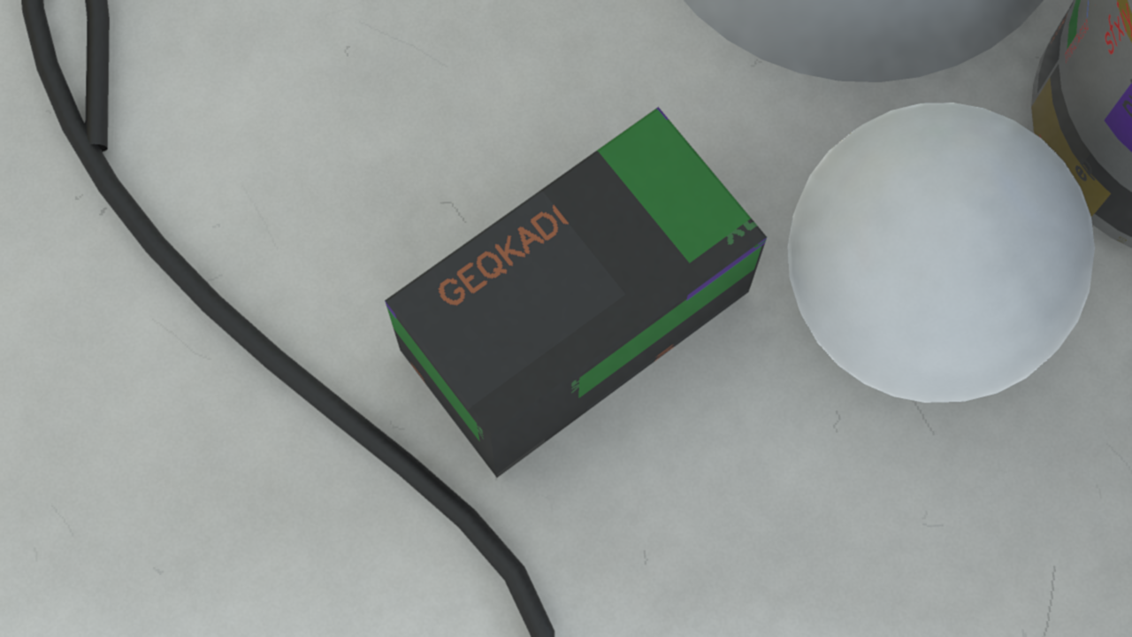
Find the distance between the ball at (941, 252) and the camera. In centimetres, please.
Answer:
37.5
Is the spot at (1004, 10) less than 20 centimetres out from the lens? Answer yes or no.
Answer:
No.
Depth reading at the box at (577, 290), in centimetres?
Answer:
39.6
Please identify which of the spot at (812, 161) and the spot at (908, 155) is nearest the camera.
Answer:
spot at (908, 155)
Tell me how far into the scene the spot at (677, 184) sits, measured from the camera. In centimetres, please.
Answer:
40.3
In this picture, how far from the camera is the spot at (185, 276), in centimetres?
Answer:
43.4
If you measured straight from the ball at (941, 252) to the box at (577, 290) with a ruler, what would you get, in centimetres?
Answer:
7.8
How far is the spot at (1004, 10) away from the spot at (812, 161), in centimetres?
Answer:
5.8
